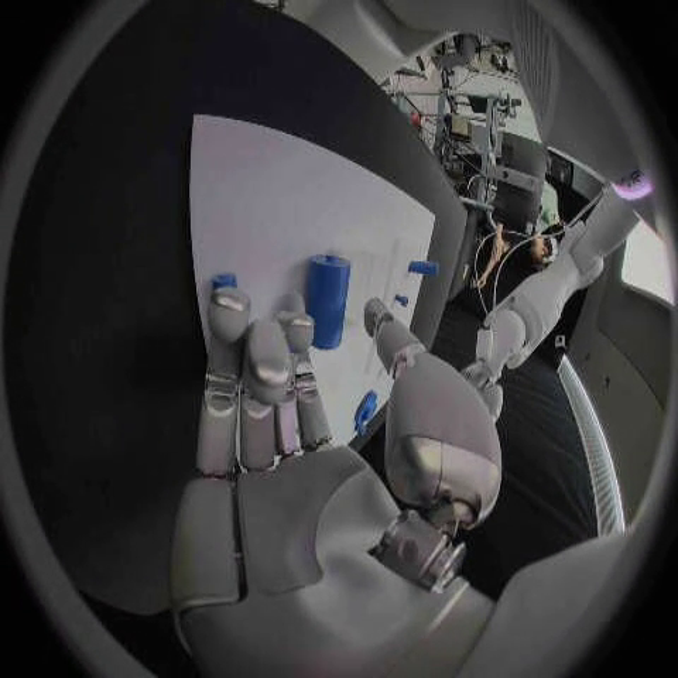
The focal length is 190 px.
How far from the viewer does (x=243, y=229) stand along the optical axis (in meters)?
0.103

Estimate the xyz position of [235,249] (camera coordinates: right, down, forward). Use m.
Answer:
(-0.062, -0.044, 0.104)

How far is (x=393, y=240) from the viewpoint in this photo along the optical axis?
22.5 centimetres

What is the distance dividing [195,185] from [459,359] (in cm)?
201.6

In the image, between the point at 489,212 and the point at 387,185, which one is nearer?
the point at 387,185

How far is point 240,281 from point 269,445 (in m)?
0.084

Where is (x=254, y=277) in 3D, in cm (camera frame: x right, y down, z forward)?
(-5.4, -3.3, 12.0)

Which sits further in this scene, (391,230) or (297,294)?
(391,230)

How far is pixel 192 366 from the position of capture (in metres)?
0.110

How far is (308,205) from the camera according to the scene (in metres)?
0.128

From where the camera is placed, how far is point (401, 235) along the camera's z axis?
9.29 inches

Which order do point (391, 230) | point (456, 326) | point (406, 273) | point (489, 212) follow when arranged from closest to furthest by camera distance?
point (391, 230) < point (406, 273) < point (489, 212) < point (456, 326)

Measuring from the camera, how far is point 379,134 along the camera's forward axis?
0.486 feet

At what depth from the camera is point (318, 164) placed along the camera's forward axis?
0.120 m

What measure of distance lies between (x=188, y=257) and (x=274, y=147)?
0.077 metres

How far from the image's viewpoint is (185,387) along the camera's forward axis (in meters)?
0.110

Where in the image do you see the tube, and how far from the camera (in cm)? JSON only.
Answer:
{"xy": [328, 297], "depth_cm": 14.0}

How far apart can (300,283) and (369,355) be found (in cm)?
17.2
